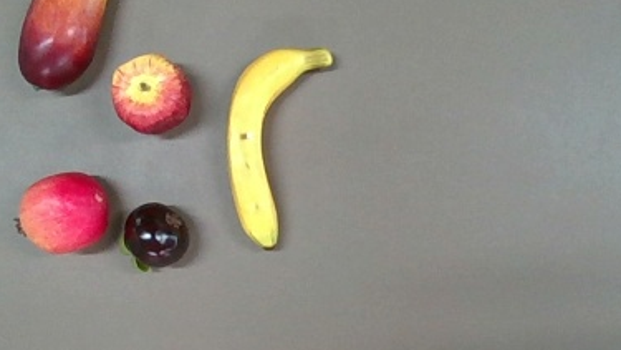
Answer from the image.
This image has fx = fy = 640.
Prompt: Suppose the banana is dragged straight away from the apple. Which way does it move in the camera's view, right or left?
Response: right

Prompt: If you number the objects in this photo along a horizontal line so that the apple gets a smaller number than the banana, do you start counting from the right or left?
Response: left

